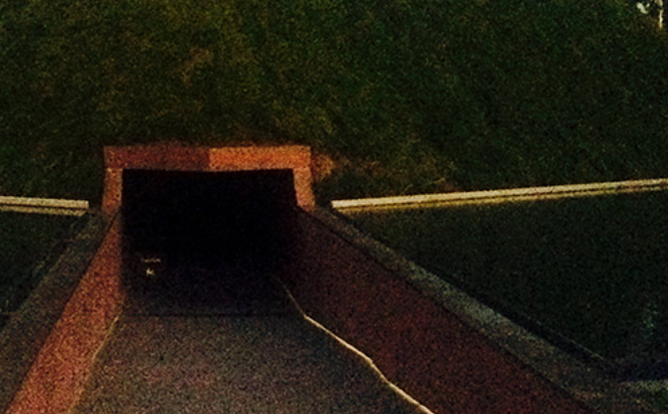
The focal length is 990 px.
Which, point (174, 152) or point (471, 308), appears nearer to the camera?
point (471, 308)

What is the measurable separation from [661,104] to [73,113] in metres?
7.65

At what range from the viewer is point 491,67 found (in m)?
12.6

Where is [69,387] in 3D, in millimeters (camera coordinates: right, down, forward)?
(-1059, 720, 3951)

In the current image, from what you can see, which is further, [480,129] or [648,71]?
[648,71]

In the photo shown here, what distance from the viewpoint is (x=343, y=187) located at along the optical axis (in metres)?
9.77

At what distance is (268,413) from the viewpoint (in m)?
4.10

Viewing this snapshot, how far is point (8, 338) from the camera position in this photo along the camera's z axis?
3.37 m

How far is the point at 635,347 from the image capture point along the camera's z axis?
4924 millimetres

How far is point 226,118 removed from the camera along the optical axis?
10128 mm

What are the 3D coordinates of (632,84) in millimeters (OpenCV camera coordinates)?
(3846, -1632, 13445)

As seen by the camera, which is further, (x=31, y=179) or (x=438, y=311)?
(x=31, y=179)

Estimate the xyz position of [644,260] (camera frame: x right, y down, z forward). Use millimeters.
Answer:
(2146, 350, 7364)

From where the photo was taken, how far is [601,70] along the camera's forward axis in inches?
530

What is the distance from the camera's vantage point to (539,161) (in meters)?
11.3

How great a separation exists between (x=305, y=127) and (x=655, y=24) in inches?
294

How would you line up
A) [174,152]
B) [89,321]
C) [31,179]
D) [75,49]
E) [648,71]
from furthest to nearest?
[648,71]
[75,49]
[31,179]
[174,152]
[89,321]

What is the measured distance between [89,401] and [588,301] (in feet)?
9.97

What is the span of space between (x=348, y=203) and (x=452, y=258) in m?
2.65

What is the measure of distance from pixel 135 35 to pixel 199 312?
620 cm

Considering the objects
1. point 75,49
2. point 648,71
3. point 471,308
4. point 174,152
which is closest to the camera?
point 471,308

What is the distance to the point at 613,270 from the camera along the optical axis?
22.5 feet

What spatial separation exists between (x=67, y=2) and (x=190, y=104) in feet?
10.1
